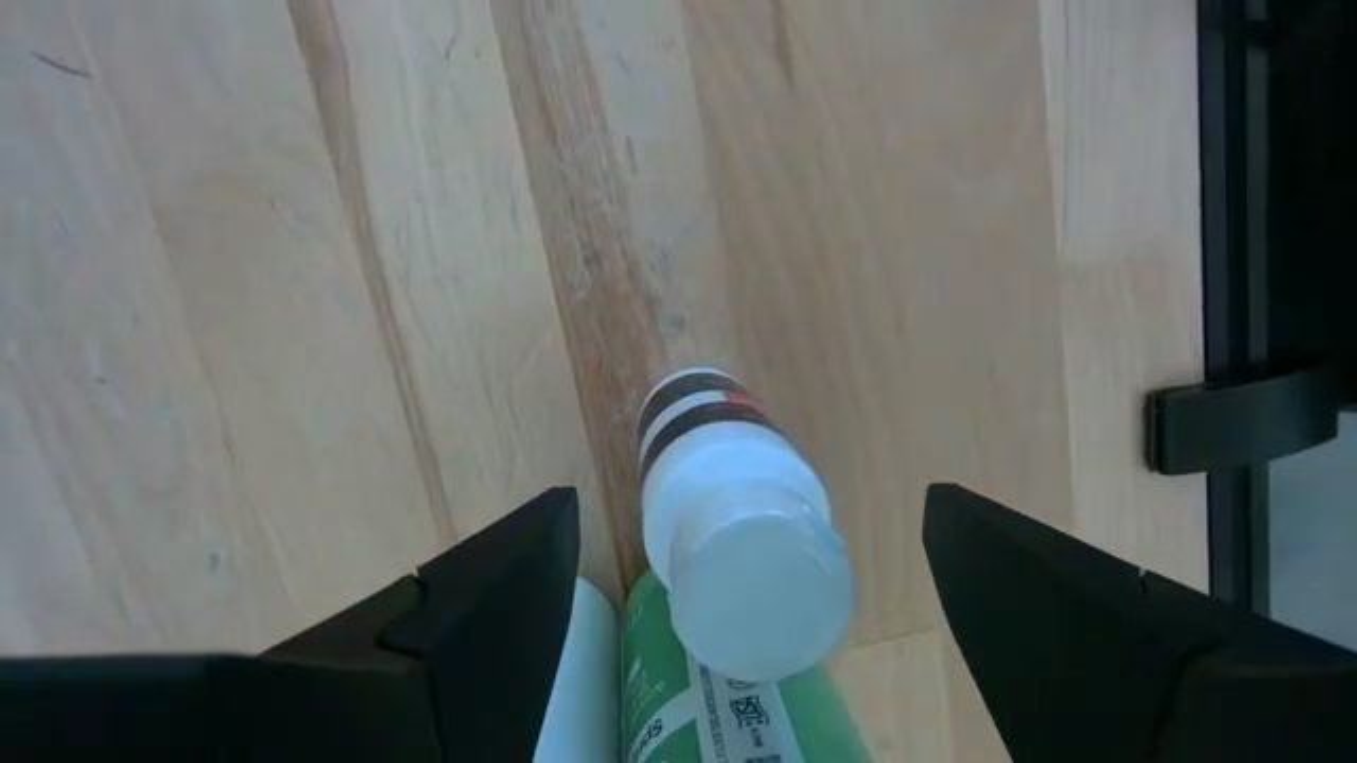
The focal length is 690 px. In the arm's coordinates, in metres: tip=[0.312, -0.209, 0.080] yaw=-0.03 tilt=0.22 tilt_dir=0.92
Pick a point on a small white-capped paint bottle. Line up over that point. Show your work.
Small white-capped paint bottle: pixel (747, 552)
Going straight down, the gripper lands at: (747, 507)
Error right in the picture ~ -0.003 m
Error up in the picture ~ -0.002 m
Picture right, in the arm's axes = (cos(yaw), sin(yaw)) = (cos(-0.03), sin(-0.03)) = (1.000, -0.030)
Picture up, in the arm's axes = (-sin(yaw), cos(yaw)) = (0.030, 1.000)
Move = error right * picture right + error up * picture up = -0.003 * (1.000, -0.030) + (-0.002) * (0.030, 1.000) = (-0.003, -0.002) m
New position = tip + move = (0.312, -0.209) + (-0.003, -0.002) = (0.309, -0.211) m
Length of the move = sqrt((-0.003)**2 + (-0.002)**2) = 0.004 m
Already lined up (within 0.02 m)? 0.004 < 0.02, so yes
